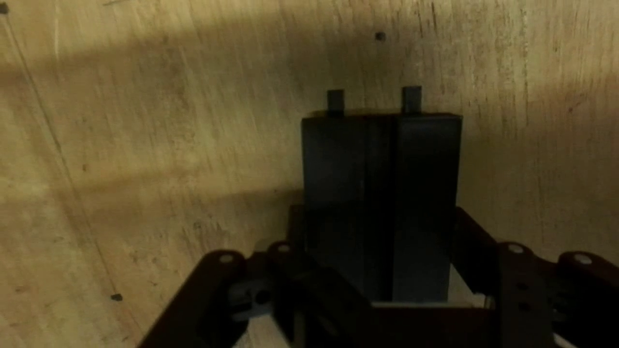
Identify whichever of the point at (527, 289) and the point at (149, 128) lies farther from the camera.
point at (149, 128)
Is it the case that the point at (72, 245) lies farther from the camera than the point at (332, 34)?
Yes.
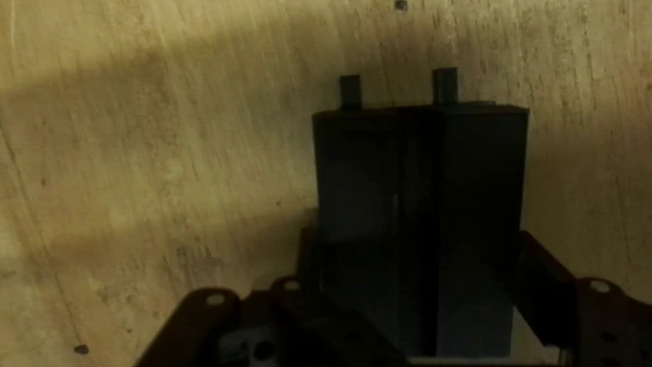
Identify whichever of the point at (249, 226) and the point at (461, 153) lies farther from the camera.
point at (249, 226)
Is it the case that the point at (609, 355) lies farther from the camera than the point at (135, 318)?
No.
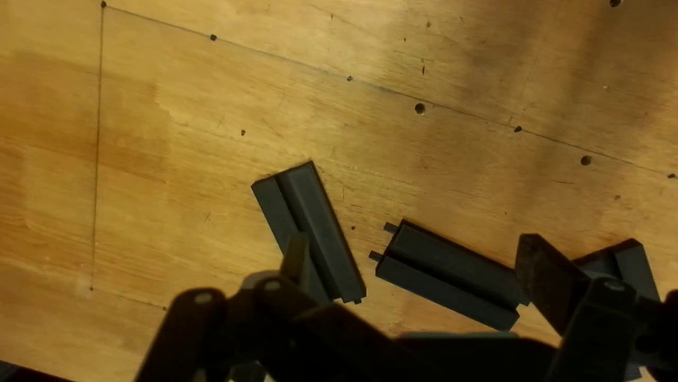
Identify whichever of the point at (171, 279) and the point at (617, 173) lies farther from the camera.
point at (171, 279)
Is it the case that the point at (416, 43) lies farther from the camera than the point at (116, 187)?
No.
